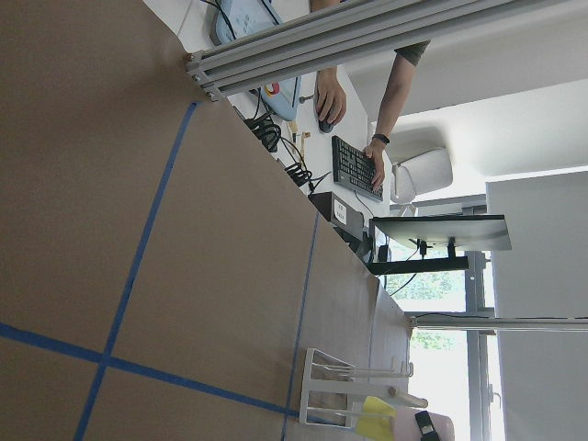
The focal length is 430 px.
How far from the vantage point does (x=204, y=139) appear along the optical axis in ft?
1.96

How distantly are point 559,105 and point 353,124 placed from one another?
1.33 m

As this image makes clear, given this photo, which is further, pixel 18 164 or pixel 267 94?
pixel 267 94

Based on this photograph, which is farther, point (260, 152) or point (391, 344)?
point (391, 344)

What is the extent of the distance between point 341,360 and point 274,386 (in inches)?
11.13

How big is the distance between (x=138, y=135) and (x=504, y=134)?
236.2 cm

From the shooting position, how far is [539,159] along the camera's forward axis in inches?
99.87

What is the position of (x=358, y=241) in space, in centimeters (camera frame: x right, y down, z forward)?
(18.4, 5.3, 122.7)

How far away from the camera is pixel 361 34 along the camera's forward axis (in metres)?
0.48

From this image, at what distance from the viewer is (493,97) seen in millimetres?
2154

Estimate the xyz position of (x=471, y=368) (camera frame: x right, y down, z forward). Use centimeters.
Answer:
(106.9, 88.2, 257.6)

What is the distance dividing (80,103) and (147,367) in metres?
0.29

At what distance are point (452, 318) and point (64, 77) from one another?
4.362ft

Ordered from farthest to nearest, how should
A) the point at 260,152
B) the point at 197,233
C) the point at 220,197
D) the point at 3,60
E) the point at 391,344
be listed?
the point at 391,344 > the point at 260,152 > the point at 220,197 > the point at 197,233 > the point at 3,60

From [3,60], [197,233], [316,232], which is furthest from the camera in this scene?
[316,232]

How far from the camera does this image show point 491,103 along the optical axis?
2.19 metres

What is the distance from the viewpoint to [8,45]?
1.223 feet

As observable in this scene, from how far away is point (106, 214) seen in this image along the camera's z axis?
447mm

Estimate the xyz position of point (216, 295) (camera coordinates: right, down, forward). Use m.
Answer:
(-0.108, 0.100, 0.591)

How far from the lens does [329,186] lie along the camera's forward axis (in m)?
1.24

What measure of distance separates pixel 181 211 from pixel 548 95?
2165mm

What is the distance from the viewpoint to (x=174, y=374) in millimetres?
509

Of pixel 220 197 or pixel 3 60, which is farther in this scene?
pixel 220 197
